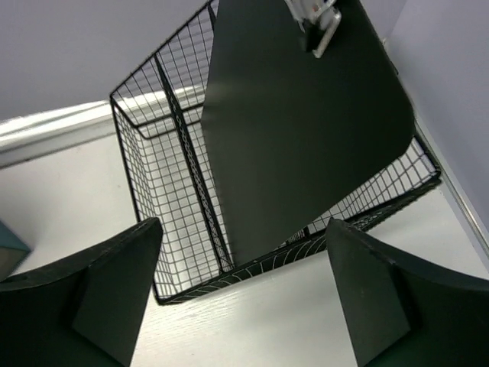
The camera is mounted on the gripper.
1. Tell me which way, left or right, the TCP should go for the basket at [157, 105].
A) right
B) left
B
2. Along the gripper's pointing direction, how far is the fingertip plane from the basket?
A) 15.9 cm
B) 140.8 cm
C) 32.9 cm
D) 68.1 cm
C
